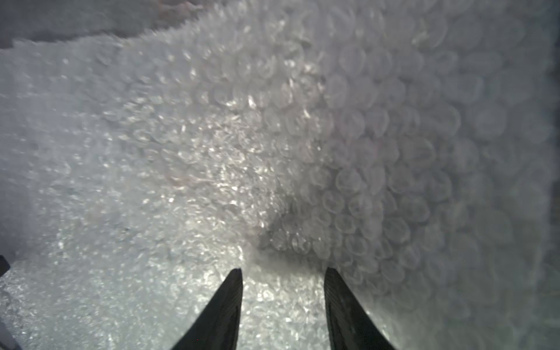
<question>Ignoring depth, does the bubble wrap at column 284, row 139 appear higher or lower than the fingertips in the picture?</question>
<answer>The bubble wrap at column 284, row 139 is higher in the picture.</answer>
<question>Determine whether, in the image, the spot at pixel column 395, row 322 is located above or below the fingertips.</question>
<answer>In the image, the spot at pixel column 395, row 322 is below the fingertips.</answer>
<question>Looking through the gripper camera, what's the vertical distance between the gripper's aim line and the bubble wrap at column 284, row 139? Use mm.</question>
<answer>Looks like 58 mm up.</answer>
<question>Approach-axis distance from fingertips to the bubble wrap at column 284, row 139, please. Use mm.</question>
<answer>That'd be 28 mm.</answer>
